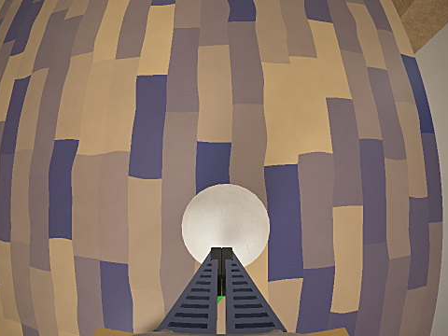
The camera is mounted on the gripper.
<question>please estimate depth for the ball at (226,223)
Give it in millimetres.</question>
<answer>160 millimetres</answer>
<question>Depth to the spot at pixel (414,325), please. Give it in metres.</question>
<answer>0.203 metres</answer>
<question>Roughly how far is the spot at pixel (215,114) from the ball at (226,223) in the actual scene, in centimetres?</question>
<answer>11.9 centimetres</answer>
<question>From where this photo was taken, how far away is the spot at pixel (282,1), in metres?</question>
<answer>0.266 metres</answer>
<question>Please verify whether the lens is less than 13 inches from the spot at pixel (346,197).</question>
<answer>Yes</answer>
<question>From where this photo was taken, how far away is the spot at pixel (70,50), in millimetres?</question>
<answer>257 millimetres</answer>
